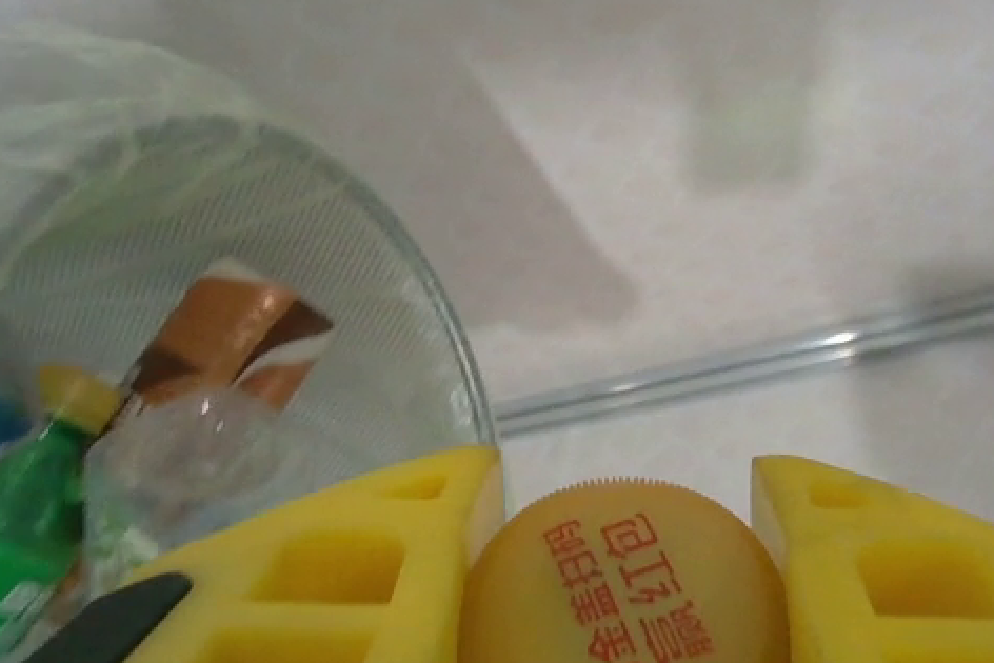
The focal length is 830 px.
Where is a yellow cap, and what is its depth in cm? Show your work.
Location: (624, 607)
Endpoints: (464, 612), (784, 612)
Apparent size = 784 - 464 = 320 px
Actual size ≈ 2.5 cm
Distance from the camera = focal length × actual size / apparent size = 830 × 2.5 / 320 = 6.5 cm
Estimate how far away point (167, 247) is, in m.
0.34
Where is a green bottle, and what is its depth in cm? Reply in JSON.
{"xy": [15, 514], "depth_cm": 26.8}
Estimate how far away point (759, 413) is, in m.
0.84
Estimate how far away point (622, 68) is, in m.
0.51
